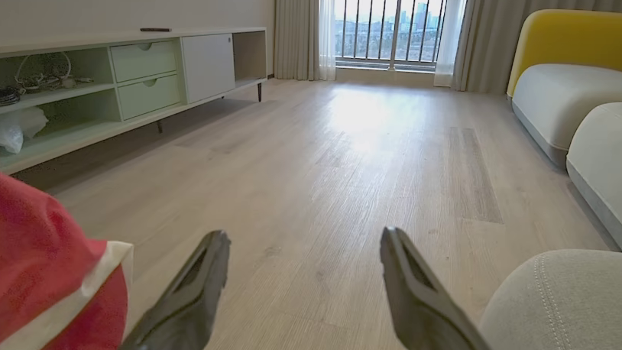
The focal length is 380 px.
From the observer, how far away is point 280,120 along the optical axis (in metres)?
2.274

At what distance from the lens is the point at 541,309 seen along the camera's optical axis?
14.81 inches

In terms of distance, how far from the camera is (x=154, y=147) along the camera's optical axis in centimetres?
178.4

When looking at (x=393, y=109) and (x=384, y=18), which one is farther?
(x=384, y=18)

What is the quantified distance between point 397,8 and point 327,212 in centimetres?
285.9

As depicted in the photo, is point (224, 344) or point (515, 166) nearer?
point (224, 344)

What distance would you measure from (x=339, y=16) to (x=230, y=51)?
1.824 metres

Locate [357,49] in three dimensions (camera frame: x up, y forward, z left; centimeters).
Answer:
(121.1, 368.3, -45.4)

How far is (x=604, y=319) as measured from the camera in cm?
33.3

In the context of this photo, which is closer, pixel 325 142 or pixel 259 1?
pixel 325 142

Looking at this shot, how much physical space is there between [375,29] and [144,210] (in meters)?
3.017

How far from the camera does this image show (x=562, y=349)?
0.321 meters

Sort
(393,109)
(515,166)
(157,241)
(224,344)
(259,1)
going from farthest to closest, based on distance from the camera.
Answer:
(259,1), (393,109), (515,166), (157,241), (224,344)

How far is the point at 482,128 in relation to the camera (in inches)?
87.18

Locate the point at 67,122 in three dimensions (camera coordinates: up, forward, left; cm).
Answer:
(20.8, 147.1, 96.8)

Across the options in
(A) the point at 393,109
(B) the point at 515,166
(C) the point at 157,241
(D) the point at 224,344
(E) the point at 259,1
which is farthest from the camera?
(E) the point at 259,1

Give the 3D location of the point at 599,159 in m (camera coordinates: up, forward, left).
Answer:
(0.049, 1.190, -0.902)

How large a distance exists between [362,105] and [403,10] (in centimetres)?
134.4

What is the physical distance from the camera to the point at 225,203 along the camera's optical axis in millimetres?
1289

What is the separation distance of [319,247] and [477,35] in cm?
294.0

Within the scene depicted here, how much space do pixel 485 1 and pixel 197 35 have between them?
251.7cm

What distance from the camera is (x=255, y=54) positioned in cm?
252.9

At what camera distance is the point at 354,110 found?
2.574 meters
